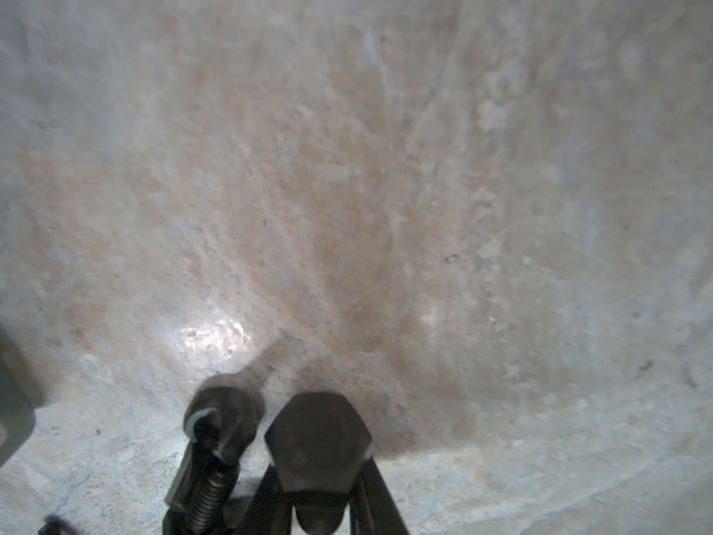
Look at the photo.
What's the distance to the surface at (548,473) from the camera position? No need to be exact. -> Its depth is about 102 mm.
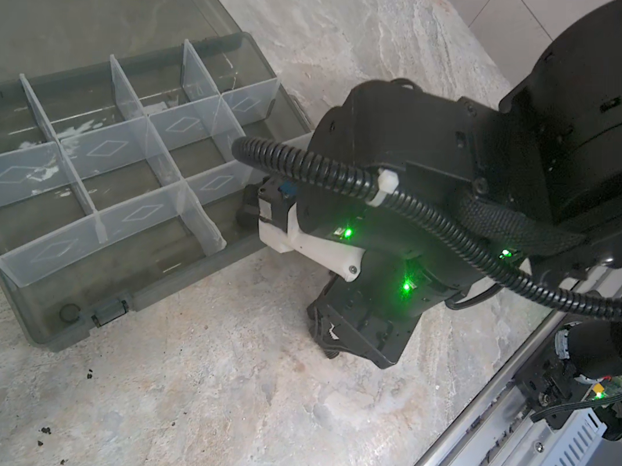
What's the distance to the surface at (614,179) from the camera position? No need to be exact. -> Its depth is about 148 mm.
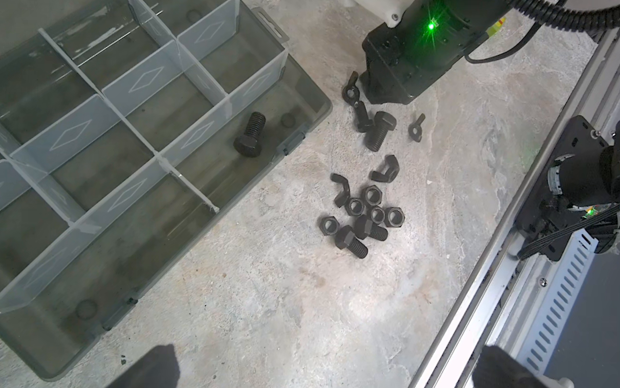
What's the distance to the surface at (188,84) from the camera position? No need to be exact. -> Its depth is about 324 mm.
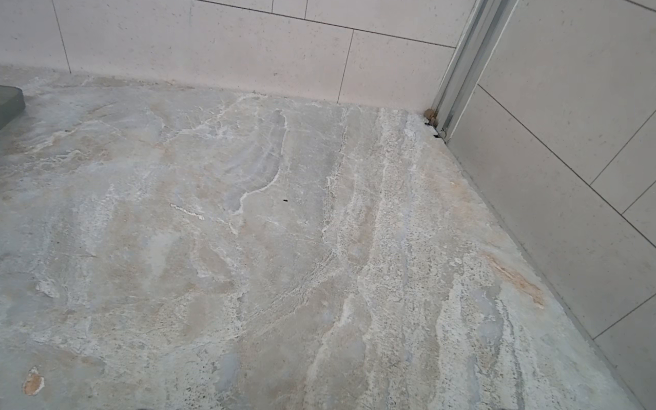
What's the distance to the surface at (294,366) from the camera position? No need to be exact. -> Its depth is about 187 mm.
